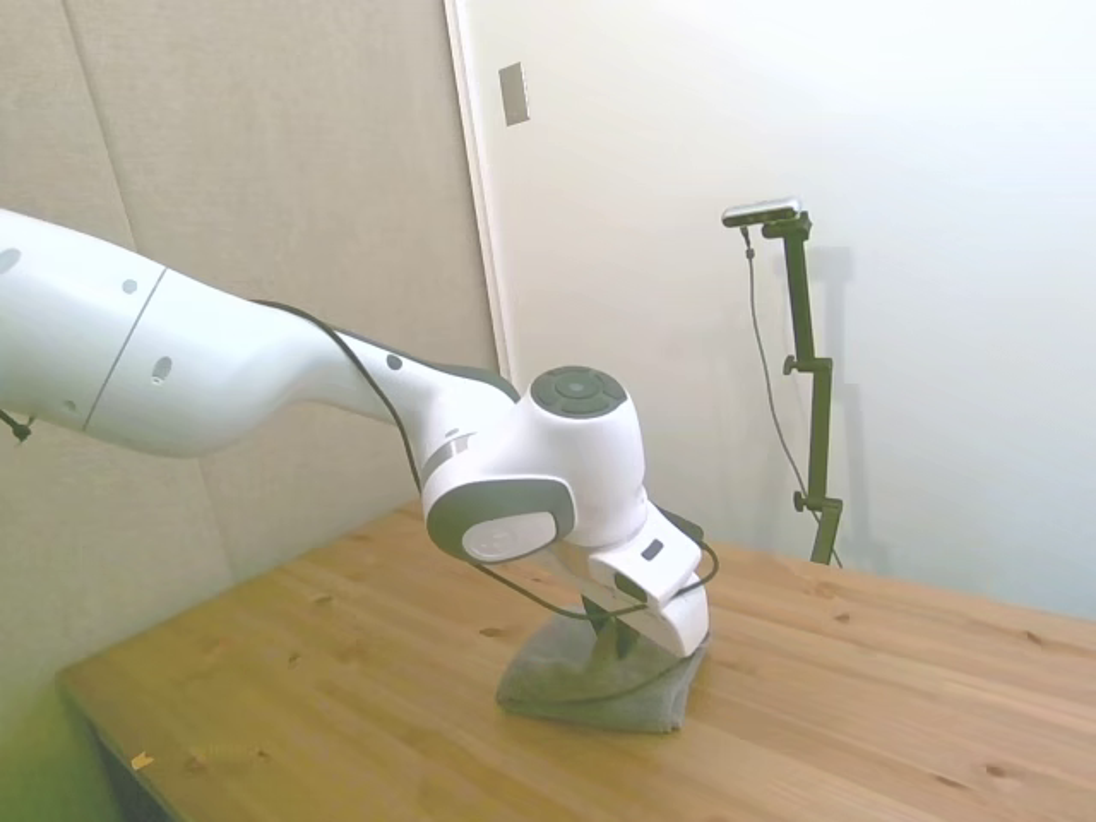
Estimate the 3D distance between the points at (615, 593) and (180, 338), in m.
0.404
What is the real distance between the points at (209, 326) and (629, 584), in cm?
35.7
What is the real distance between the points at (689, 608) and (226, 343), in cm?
39.6
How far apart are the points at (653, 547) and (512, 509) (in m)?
0.139
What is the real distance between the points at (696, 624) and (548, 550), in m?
0.157
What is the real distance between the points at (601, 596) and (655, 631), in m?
0.060
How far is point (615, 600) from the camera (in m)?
0.608
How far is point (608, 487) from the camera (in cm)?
50.0
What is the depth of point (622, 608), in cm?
60.7
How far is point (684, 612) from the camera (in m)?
0.546
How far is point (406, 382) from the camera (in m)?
0.546
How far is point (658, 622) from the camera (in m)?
0.575
